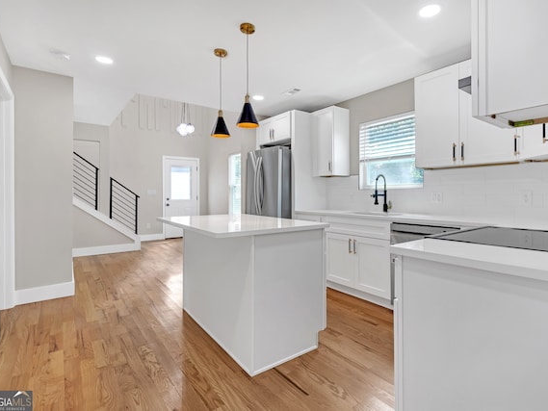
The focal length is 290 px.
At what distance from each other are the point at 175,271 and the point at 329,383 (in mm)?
3215

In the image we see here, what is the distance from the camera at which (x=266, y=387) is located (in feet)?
5.74

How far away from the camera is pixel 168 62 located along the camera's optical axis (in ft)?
9.94

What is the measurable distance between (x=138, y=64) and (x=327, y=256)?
3044 millimetres

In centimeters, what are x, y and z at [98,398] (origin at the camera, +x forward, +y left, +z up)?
(168, 101, -111)

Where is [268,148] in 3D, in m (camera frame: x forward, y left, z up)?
(4.19, 0.08, 0.82)

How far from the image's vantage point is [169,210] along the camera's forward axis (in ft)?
24.5

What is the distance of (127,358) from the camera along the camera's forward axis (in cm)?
209

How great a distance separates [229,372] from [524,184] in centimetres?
287

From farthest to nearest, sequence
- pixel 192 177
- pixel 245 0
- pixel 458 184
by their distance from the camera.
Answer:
pixel 192 177 > pixel 458 184 > pixel 245 0

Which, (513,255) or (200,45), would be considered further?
(200,45)

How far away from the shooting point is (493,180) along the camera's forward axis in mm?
2689

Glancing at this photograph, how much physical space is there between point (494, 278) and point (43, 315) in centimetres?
365

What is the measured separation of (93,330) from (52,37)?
2.61 metres

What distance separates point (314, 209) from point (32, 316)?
3444 mm

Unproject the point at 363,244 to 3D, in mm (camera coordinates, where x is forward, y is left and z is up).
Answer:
(3107, -974, -429)

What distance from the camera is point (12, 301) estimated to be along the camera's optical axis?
3077mm

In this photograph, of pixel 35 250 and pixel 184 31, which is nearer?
pixel 184 31

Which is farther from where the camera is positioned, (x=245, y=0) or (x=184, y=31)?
(x=184, y=31)

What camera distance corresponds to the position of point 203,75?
132 inches

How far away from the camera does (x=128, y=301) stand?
3201 millimetres

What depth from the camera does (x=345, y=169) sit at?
405cm

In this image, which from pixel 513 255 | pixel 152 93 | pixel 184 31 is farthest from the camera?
pixel 152 93
